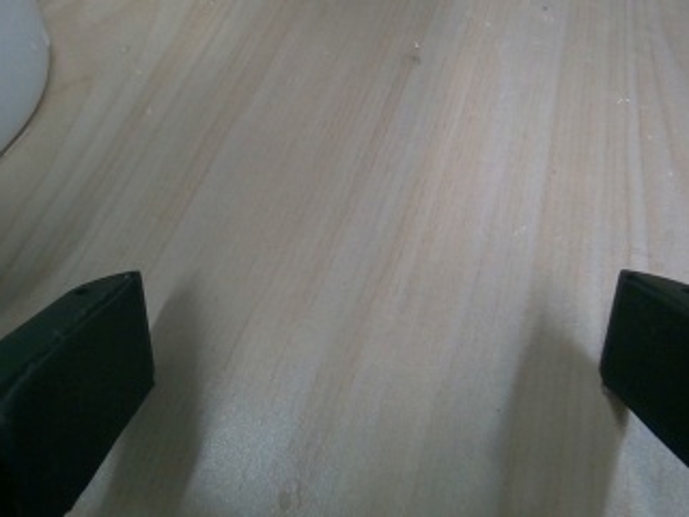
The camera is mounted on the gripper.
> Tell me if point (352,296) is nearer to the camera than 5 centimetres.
nope
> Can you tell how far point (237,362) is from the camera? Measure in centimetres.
9.6
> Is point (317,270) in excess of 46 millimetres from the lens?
yep
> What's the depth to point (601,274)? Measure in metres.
0.109
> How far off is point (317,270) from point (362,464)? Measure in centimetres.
4.2
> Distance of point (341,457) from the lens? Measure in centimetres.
8.9
